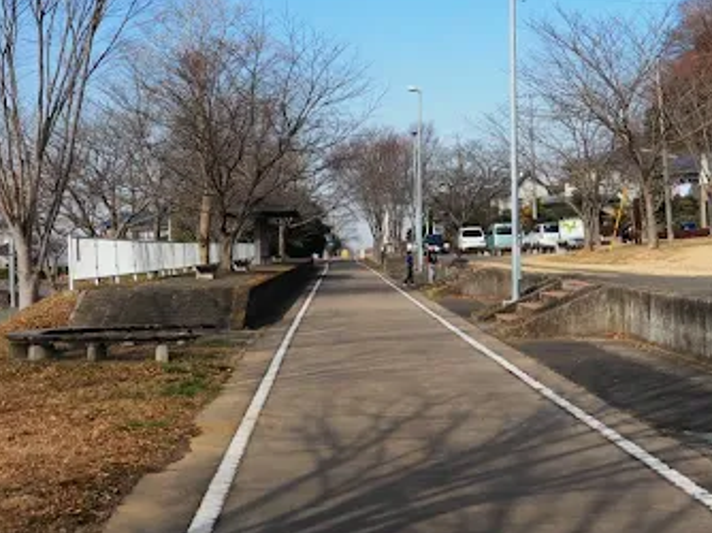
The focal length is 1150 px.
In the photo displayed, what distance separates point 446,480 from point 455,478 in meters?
0.10

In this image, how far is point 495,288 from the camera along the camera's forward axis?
31577 millimetres

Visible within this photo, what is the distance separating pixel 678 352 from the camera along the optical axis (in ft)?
55.0

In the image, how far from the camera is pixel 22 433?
36.2 ft

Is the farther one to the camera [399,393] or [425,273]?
[425,273]

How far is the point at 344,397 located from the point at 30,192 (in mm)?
18741

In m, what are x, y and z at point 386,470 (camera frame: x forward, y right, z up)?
(9.07, 0.25, -1.58)

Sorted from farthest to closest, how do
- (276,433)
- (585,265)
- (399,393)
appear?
(585,265) > (399,393) > (276,433)

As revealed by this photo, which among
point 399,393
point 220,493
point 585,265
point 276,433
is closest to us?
point 220,493

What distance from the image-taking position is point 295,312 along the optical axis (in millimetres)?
30929

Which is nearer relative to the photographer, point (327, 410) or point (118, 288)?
point (327, 410)

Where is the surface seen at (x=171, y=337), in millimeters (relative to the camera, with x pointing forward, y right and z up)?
(18505, -2890, -1111)

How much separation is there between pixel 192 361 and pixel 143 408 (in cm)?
547

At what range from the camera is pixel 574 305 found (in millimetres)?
21132

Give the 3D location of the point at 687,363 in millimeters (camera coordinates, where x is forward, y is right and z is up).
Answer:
(15746, 4607, -1356)

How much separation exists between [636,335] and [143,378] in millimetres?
8345

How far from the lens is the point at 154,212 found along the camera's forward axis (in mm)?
63676

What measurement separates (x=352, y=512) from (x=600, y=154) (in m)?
44.4

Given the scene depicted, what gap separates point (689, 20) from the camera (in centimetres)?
4858

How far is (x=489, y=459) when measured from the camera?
949 centimetres

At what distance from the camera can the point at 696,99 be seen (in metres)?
42.7

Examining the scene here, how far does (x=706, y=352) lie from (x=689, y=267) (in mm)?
17467

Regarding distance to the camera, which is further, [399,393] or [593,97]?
[593,97]
